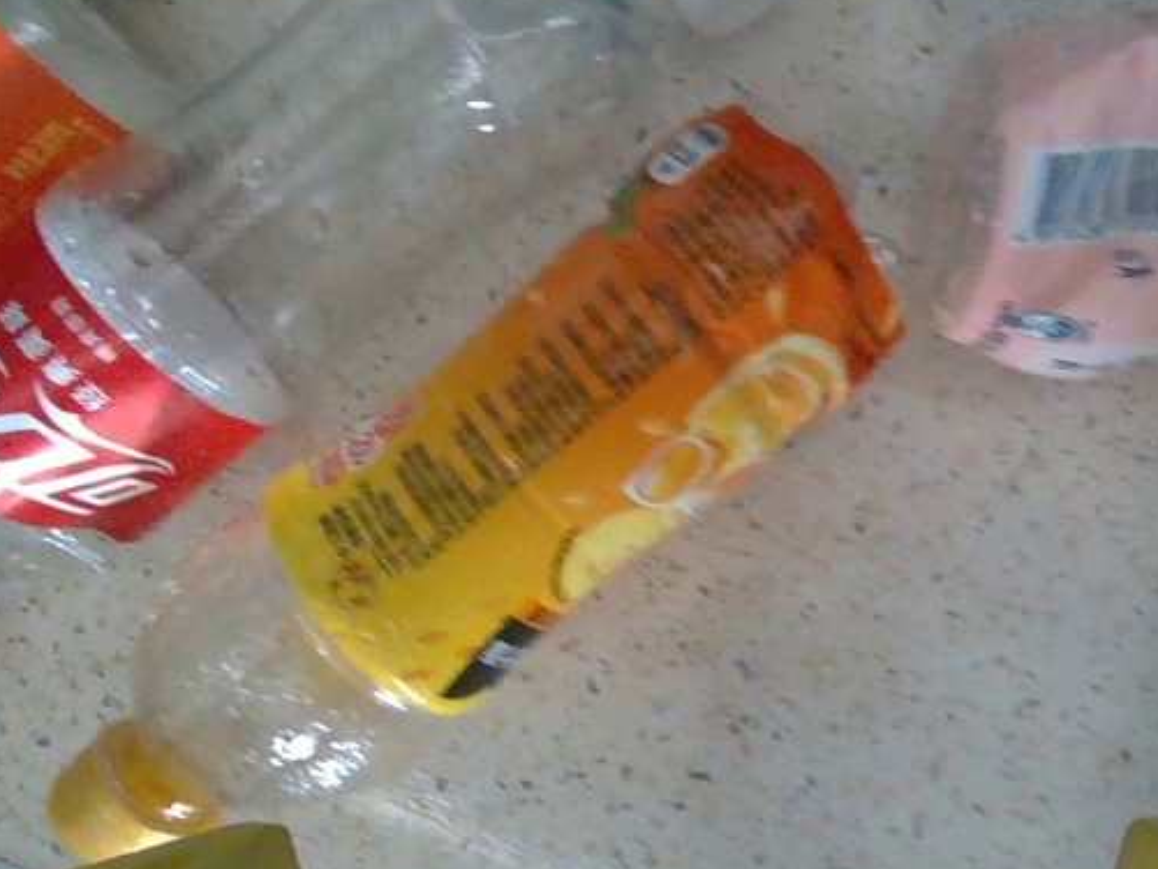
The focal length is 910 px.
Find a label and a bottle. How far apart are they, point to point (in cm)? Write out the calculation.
Label: pixel (717, 315), depth ≈ 16.0 cm
Bottle: pixel (125, 320), depth ≈ 16.6 cm
Offset across the image ≈ 11.0 cm
Depth offset = 16.6 - 16.0 = 0.6 cm
Distance = √(offset across the image² + depth offset²) = √(11.0² + 0.6²) = 11.0 cm
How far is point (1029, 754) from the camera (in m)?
0.22
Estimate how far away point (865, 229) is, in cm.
21.7
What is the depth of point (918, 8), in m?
0.21
